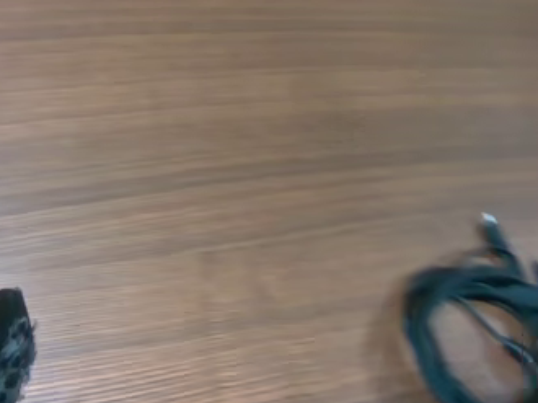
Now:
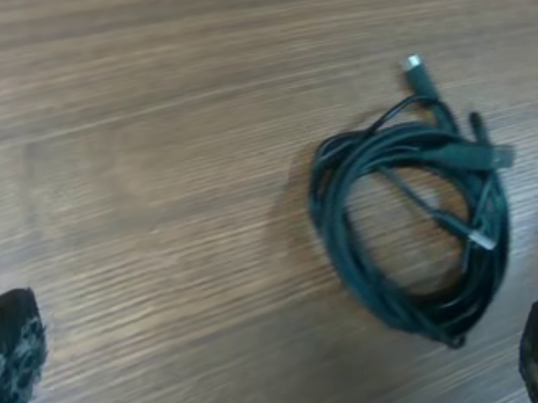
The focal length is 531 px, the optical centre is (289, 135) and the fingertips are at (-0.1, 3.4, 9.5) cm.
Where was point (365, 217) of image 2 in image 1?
[447, 337]
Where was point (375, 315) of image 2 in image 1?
out of view
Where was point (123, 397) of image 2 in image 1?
out of view
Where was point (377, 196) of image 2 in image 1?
[457, 321]
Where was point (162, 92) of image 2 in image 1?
[299, 224]
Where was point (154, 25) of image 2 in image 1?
[296, 176]
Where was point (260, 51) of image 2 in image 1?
[370, 200]
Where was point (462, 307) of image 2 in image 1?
out of view
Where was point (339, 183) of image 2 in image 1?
[427, 307]
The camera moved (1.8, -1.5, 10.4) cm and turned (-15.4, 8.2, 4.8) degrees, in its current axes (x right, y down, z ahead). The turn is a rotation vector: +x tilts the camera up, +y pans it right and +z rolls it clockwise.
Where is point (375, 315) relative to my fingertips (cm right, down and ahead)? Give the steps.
Match in image 1: out of view, so can't triangulate
Depth ≈ 23.7 cm
Right of the camera = (x - centre x) * depth / focal length = (375 - 289) * 23.7 / 531 = 3.8 cm
Down from the camera = (y - centre y) * depth / focal length = (315 - 135) * 23.7 / 531 = 8.0 cm
From the fingertips = (right, down, depth) - fingertips = (3.8, 8.0, 23.7) - (-0.1, 3.4, 9.5) = (3.9, 4.6, 14.2) cm
Between the fingers? no
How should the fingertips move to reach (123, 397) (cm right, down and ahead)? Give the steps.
Match in image 1: out of view, so can't triangulate
Depth ≈ 21.6 cm
Right of the camera ≈ -6.8 cm
Down from the camera ≈ 10.8 cm
From the fingertips = (right, down, depth) - fingertips = (-6.8, 10.8, 21.6) - (-0.1, 3.4, 9.5) = (-6.7, 7.4, 12.1) cm
Between the fingers? no
